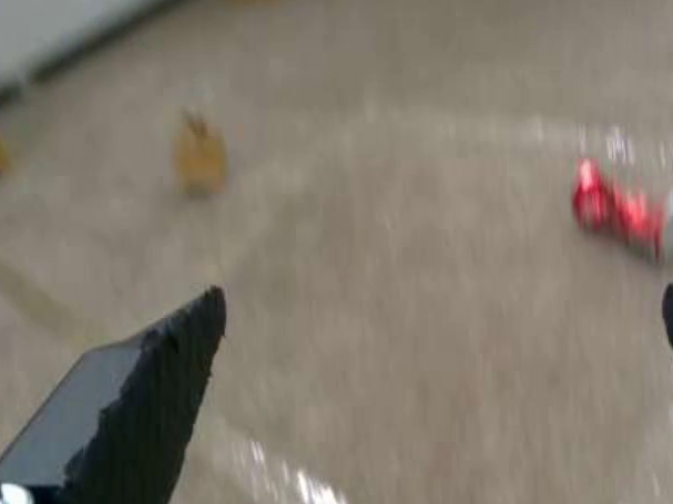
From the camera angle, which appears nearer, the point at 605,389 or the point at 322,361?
the point at 605,389

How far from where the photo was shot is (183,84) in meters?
1.564

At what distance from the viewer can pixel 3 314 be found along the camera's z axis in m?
0.988

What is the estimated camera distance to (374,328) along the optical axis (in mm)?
682

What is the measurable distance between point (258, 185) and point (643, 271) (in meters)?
0.674

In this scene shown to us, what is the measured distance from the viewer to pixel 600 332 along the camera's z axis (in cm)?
56.2

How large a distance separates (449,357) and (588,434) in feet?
0.557

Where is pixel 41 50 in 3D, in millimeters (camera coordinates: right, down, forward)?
(-958, -492, 1955)

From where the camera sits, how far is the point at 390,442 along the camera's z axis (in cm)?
55.5

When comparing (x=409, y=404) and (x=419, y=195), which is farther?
(x=419, y=195)

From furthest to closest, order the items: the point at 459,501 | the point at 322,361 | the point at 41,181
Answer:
the point at 41,181, the point at 322,361, the point at 459,501

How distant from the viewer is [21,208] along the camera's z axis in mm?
1291

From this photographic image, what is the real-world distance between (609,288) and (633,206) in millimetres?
89

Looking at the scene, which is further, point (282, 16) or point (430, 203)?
point (282, 16)

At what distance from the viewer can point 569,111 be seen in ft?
2.908

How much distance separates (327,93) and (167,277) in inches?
19.87

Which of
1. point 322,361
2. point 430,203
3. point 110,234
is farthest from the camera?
point 110,234

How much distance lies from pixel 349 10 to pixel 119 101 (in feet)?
2.222

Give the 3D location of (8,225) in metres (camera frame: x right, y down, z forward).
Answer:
(-0.692, -0.038, 1.253)

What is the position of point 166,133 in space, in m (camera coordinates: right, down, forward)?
(-0.391, -0.206, 1.352)

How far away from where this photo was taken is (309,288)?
30.57 inches

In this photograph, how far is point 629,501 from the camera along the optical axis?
0.431m

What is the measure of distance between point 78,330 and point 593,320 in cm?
75.2
